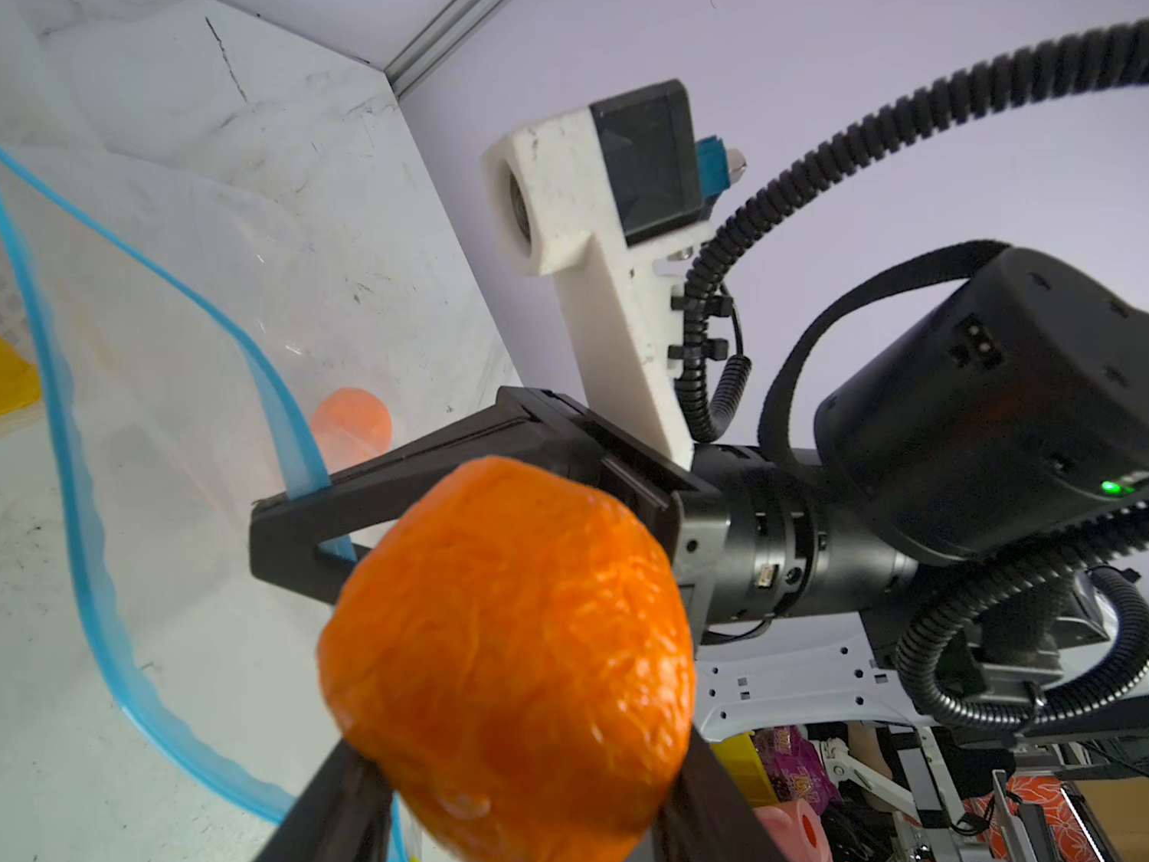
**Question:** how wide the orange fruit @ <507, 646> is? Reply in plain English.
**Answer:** Approximately 1.9 inches.

